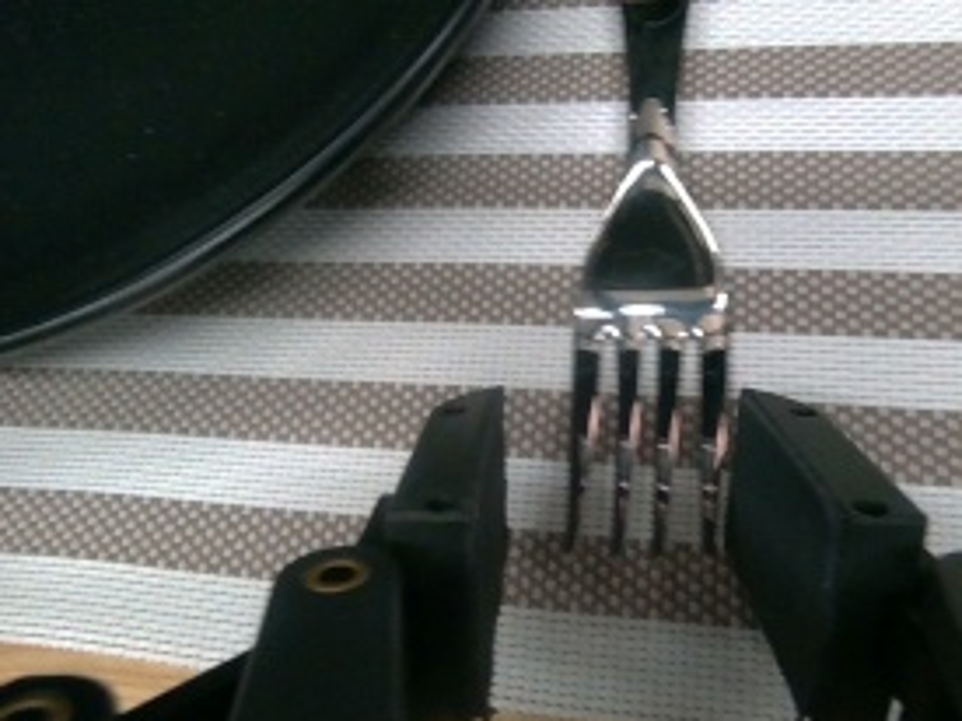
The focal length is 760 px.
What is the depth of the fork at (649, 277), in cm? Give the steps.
Actual size ≈ 2.1 cm
Endpoints: (587, 275), (723, 280)
Size in the image = √((723 - 587)² + (280 - 275)²) = 136 px
Depth = focal length × actual size / size in the image = 760 × 2.1 / 136 = 11.7 cm
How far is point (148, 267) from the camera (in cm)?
10.8
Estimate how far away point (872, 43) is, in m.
0.134
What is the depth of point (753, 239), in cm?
12.6
